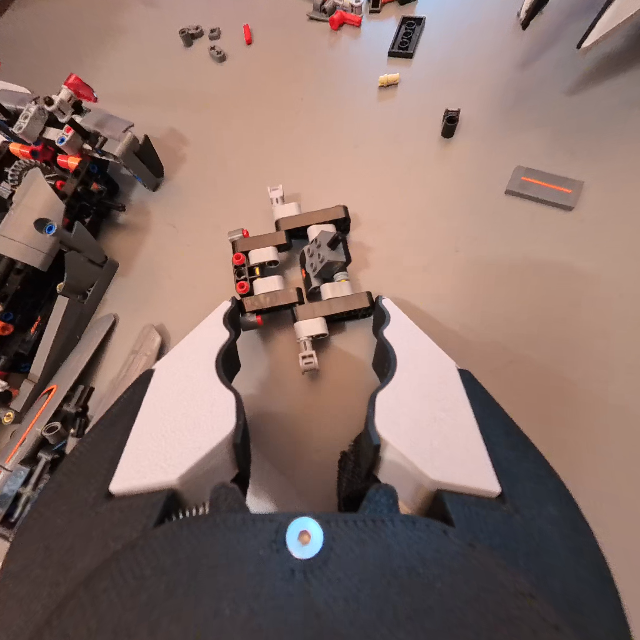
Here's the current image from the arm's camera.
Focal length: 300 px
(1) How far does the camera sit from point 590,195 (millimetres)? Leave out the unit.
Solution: 160
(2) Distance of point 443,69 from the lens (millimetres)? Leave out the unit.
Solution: 195
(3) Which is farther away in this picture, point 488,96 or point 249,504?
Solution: point 488,96
